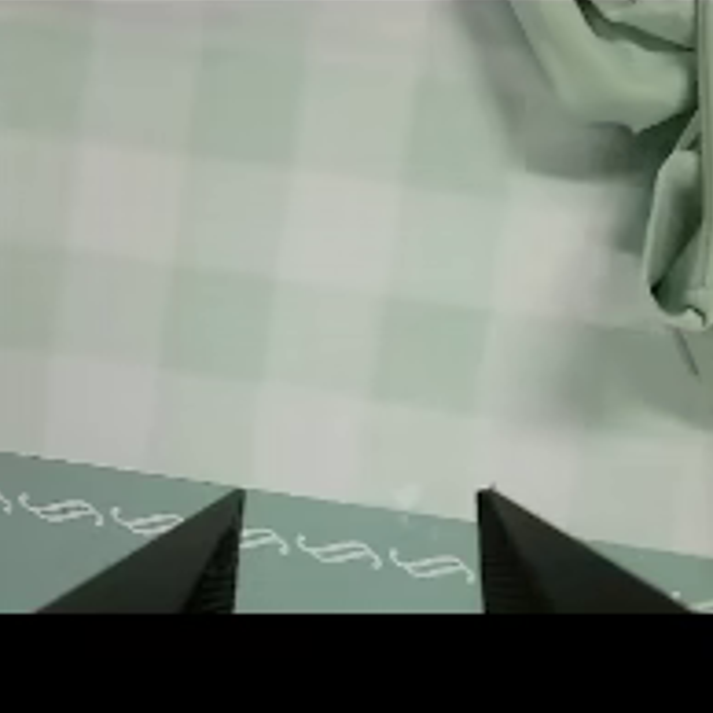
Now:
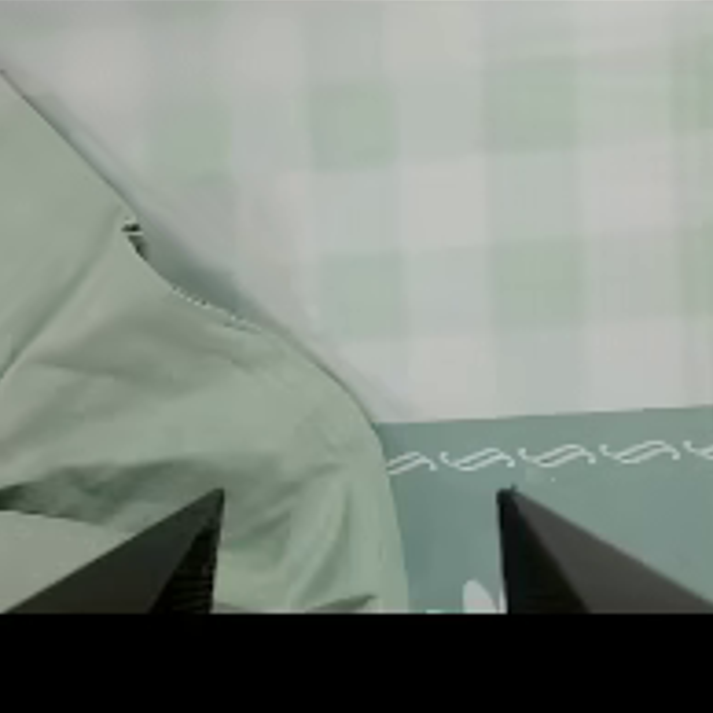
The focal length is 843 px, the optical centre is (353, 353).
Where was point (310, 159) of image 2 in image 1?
[405, 174]
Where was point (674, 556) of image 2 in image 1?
out of view
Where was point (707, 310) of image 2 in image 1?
out of view
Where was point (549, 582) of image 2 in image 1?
on the gripper
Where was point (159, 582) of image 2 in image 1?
on the gripper
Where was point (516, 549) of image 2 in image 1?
on the gripper
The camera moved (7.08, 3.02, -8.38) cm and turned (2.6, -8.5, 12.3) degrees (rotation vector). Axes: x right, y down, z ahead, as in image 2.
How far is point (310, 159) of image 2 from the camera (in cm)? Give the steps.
Match in image 1: (405, 174)
Lens distortion: small
Corrected for the turn = (405, 174) rotated by (-2.6, 8.5, -12.3) degrees = (495, 190)
Parallax in x = 495 − 310 = 185 px
Pixels from centre = 495 − 353 = 142 px
Depth = (focal length × move right − pixels from centre × move ahead) / parallax = (843 × 7.08 − 142 × (-8.38)) / 185 = (5968.44 − (-1189.96)) / 185 = 7158.4 / 185 = 38.7 cm
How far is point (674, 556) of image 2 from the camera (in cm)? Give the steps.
Match in image 1: out of view, so can't triangulate
Depth by eye ≈ 36.2 cm
